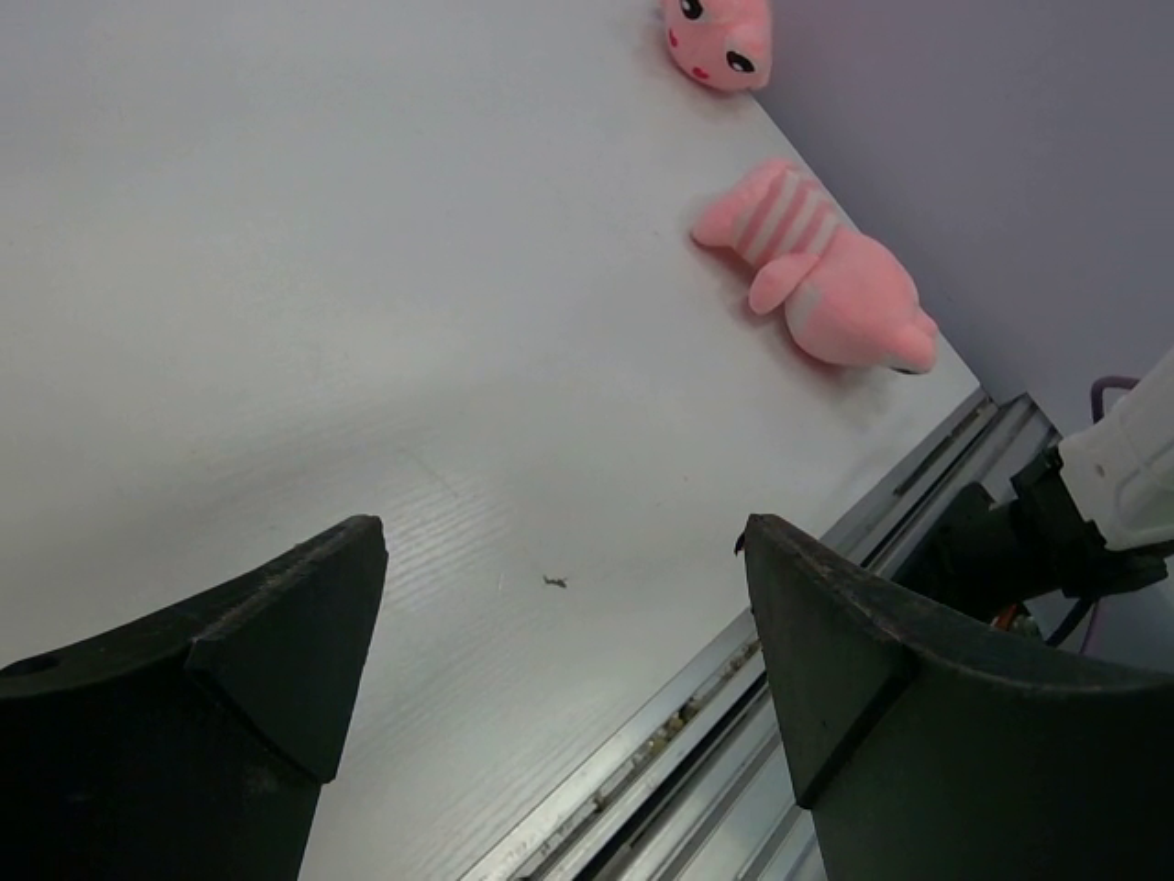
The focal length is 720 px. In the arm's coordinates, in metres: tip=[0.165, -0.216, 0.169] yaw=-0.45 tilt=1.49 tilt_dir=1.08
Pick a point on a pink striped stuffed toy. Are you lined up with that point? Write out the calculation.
Pink striped stuffed toy: pixel (846, 294)
Spot straight below the gripper: (364, 709)
Error right in the picture ≈ 0.262 m
Error up in the picture ≈ 0.292 m
Picture right, in the arm's axes = (cos(yaw), sin(yaw)) = (cos(-0.45), sin(-0.45)) = (0.900, -0.435)
Picture up, in the arm's axes = (-sin(yaw), cos(yaw)) = (0.435, 0.900)
Move = error right × picture right + error up × picture up = 0.262 × (0.900, -0.435) + 0.292 × (0.435, 0.900) = (0.363, 0.149) m
Target = tip + move = (0.165, -0.216) + (0.363, 0.149) = (0.528, -0.067) m
Length of the move = √(0.363² + 0.149²) = 0.392 m
Lined up (within 0.02 m)? 0.392 ≥ 0.02, so no
